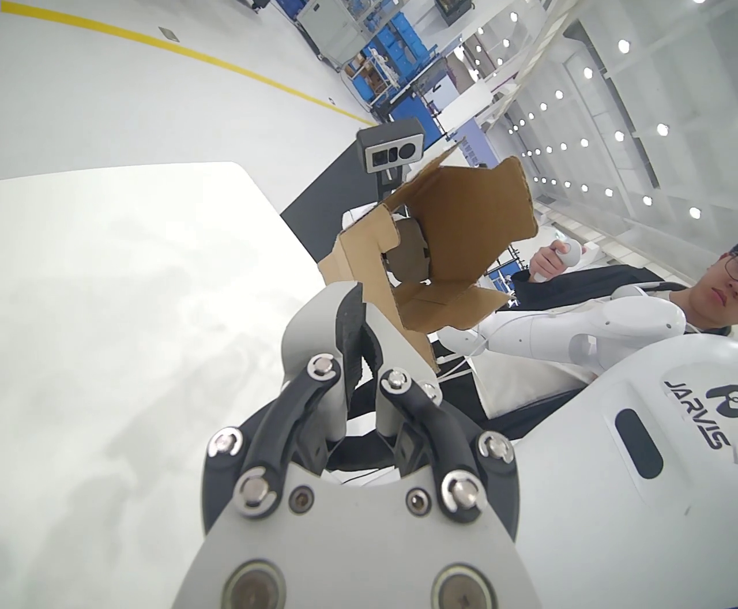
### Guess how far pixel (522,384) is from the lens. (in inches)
~29.2 inches

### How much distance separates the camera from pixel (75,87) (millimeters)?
~1100 millimeters

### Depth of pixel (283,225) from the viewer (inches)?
~29.7 inches

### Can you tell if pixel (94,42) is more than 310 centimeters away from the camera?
No

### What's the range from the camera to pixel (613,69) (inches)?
~170.6 inches

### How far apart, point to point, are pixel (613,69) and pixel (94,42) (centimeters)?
~729.6 centimeters

